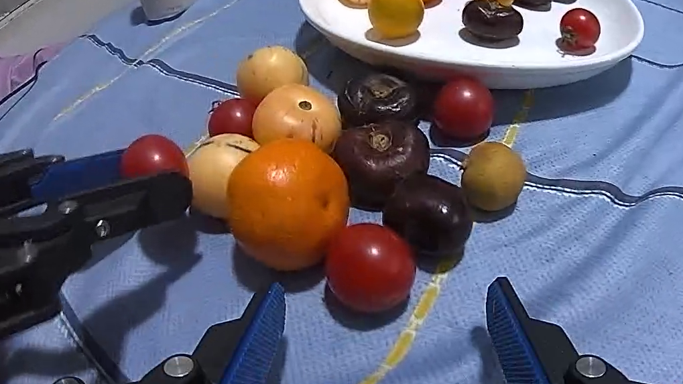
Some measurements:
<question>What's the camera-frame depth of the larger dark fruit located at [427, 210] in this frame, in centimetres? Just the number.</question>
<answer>14.4</answer>
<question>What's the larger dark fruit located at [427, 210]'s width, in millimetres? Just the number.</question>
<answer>31</answer>
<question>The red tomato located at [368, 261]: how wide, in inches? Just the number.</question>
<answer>1.2</answer>
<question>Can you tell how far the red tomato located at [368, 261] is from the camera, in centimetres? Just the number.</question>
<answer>12.9</answer>
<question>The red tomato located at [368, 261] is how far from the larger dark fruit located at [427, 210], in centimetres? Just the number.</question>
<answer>2.9</answer>
